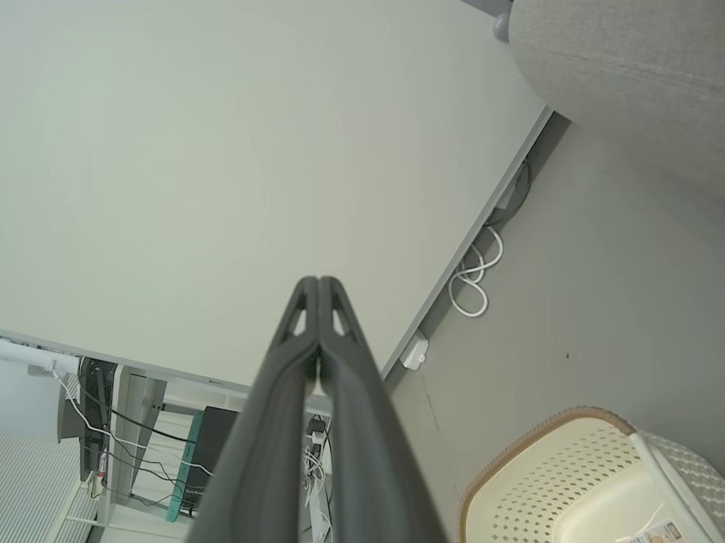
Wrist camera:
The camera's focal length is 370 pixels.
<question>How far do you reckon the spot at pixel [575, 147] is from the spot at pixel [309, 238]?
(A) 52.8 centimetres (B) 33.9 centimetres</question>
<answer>(A) 52.8 centimetres</answer>
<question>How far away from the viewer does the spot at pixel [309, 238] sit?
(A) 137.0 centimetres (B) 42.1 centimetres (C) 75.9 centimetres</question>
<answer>(C) 75.9 centimetres</answer>
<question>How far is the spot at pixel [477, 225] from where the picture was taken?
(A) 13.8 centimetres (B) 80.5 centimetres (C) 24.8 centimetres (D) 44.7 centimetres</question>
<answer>(B) 80.5 centimetres</answer>
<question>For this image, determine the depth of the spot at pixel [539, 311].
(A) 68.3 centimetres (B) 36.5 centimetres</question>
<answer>(A) 68.3 centimetres</answer>
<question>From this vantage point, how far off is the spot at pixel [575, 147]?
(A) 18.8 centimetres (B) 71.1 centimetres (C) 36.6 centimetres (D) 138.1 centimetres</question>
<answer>(B) 71.1 centimetres</answer>
